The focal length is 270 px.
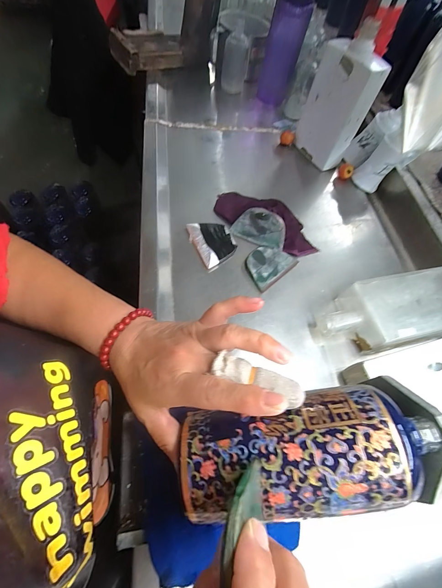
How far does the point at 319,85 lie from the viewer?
48.6cm

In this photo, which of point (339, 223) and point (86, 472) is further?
point (339, 223)

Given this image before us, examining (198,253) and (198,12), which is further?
(198,12)

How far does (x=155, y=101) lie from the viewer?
0.642 meters

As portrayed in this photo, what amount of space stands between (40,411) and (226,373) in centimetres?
12.9

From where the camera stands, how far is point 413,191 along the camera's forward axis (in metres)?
0.500

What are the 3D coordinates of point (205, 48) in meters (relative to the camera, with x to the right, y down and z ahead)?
(-0.039, -0.606, 0.676)

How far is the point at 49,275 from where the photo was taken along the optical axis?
27.6cm

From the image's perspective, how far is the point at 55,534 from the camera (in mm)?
160

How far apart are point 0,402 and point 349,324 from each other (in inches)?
13.94

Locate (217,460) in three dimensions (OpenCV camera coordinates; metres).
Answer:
(-0.002, 0.115, 0.189)

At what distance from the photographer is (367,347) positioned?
359mm

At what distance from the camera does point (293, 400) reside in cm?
19.1

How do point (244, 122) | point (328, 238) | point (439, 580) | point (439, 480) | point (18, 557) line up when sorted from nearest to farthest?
point (18, 557)
point (439, 480)
point (439, 580)
point (328, 238)
point (244, 122)

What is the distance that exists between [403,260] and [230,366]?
46.8cm

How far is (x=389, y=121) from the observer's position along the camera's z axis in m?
0.508

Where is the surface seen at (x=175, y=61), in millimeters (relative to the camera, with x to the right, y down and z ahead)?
(-111, -569, 670)

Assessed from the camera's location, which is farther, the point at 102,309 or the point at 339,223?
the point at 339,223

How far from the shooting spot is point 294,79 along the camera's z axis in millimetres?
614

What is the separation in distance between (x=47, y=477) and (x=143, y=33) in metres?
0.904

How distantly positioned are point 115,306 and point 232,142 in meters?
0.483

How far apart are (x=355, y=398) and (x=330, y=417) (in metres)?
0.026

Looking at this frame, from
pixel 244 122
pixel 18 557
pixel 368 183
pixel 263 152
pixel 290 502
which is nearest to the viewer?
pixel 18 557
